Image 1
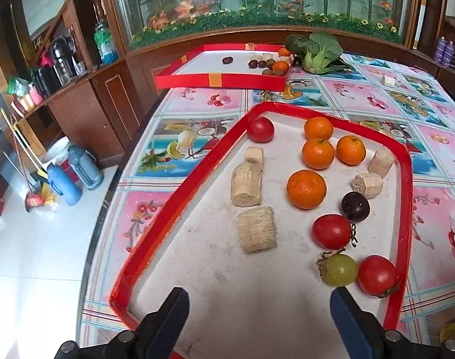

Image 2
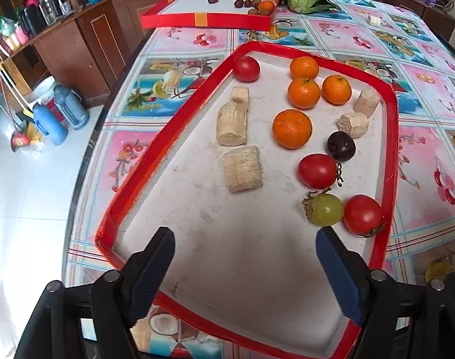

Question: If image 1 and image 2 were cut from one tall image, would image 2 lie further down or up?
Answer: down

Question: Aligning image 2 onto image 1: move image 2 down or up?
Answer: down

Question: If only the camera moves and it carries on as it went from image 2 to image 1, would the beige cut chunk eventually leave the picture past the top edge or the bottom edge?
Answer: the bottom edge

